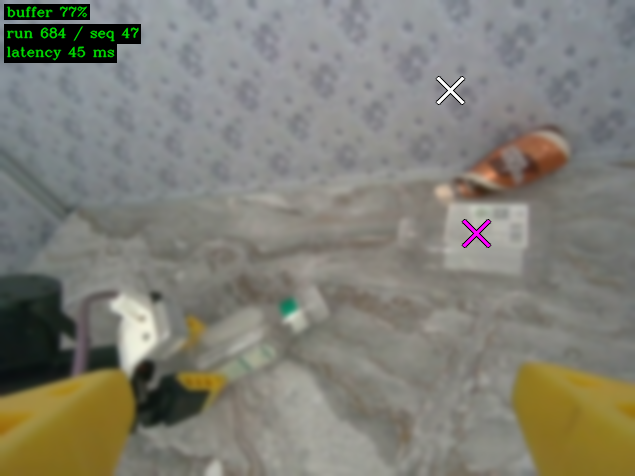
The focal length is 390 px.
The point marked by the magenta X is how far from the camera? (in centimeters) around 42.8 cm
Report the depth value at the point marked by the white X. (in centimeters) around 49.5 cm
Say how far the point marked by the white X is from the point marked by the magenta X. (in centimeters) around 19.6 cm
